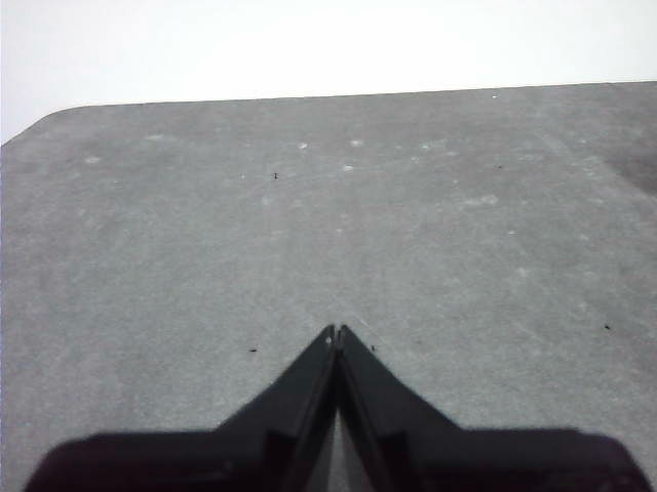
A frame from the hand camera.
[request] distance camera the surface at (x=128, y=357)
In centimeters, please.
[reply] 27.7cm
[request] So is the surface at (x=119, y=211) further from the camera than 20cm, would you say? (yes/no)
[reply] Yes
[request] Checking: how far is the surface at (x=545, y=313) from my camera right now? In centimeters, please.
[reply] 30.0cm
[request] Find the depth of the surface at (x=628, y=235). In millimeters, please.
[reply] 373mm
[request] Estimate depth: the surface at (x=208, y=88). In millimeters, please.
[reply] 703mm
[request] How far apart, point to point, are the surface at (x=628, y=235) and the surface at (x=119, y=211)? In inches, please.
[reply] 17.1in
